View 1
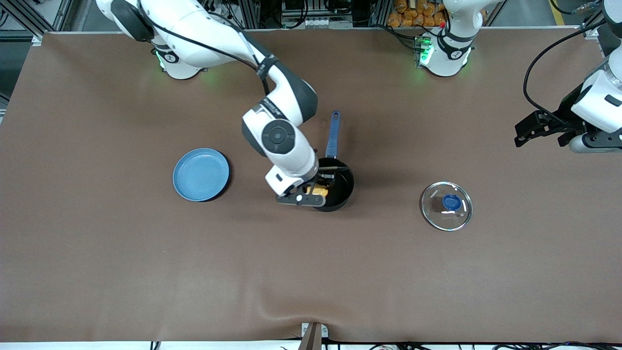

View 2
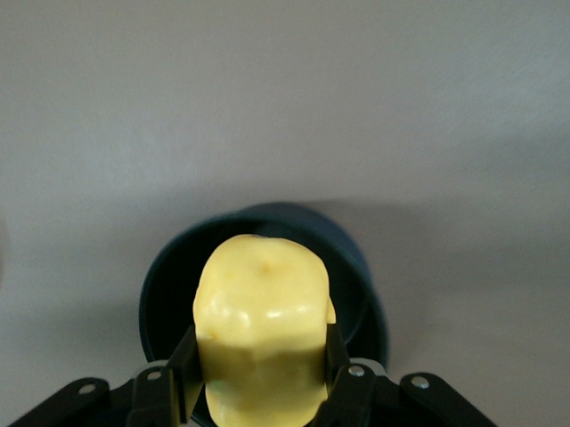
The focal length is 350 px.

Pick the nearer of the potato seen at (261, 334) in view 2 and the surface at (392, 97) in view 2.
the potato seen at (261, 334) in view 2
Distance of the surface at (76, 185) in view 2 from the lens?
0.334 metres
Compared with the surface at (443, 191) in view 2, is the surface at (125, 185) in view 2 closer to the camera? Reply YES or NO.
NO
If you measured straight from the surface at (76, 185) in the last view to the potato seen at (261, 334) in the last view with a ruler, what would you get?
0.291 metres
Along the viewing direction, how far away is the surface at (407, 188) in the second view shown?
0.271 metres
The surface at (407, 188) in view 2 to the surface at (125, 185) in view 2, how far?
0.252 metres
